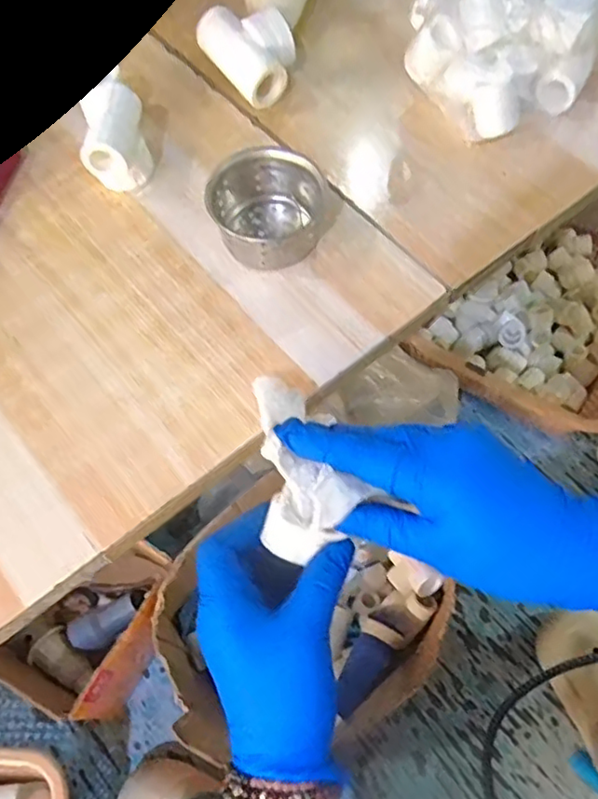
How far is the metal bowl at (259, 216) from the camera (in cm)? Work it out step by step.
Edges: (204, 200), (330, 200)
Actual span: about 8.3 cm
Apparent span = 330 - 204 = 126 px
Focal length: about 620 px
Distance from the camera = focal length * actual span / apparent span = 620 * 8.3 / 126 = 40.8 cm
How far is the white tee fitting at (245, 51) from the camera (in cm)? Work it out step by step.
Edges: (258, 12), (258, 109)
Actual span: about 7.1 cm
Apparent span = 109 - 12 = 97 px
Distance from the camera = focal length * actual span / apparent span = 620 * 7.1 / 97 = 45.4 cm
